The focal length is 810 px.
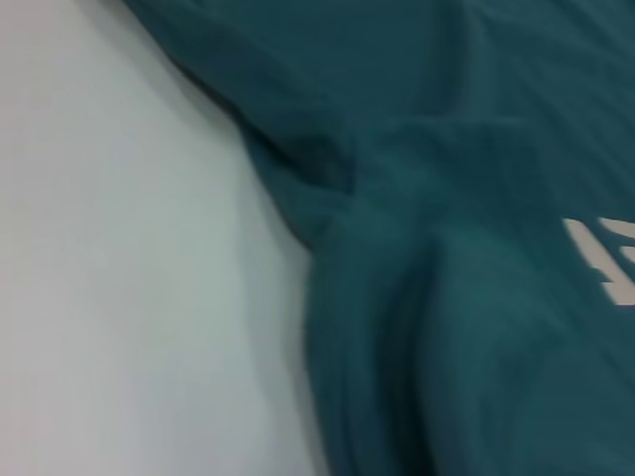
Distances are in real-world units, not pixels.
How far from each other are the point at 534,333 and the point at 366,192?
0.078 m

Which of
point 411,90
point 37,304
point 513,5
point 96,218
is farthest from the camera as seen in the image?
point 513,5

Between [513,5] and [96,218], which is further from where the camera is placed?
[513,5]

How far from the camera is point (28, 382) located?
209 millimetres

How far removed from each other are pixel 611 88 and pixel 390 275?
11.98 inches

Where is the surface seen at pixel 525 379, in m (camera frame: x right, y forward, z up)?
(0.067, 0.261, -0.046)

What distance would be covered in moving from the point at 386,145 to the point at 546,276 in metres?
0.081

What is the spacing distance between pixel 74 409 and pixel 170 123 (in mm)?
143

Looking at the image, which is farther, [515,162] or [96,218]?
[515,162]

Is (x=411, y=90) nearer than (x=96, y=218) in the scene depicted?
No

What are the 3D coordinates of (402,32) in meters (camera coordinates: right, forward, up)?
(0.048, 0.466, 0.116)

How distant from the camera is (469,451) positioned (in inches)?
8.67

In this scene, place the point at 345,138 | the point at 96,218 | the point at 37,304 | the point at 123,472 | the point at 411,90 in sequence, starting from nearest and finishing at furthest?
the point at 123,472, the point at 37,304, the point at 96,218, the point at 345,138, the point at 411,90

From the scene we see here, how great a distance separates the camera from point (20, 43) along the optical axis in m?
0.325

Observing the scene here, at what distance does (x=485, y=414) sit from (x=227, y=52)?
0.651 ft

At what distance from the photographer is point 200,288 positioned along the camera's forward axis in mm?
256

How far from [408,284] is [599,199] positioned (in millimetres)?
159

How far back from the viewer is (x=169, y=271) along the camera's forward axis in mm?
257

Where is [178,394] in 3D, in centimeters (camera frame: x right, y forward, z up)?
(-3.9, 22.2, -4.4)

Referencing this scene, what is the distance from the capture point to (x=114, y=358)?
0.224m

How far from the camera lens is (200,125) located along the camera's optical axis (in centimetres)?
32.7

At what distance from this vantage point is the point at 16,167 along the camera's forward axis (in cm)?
26.9

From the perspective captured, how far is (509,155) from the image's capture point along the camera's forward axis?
0.339m
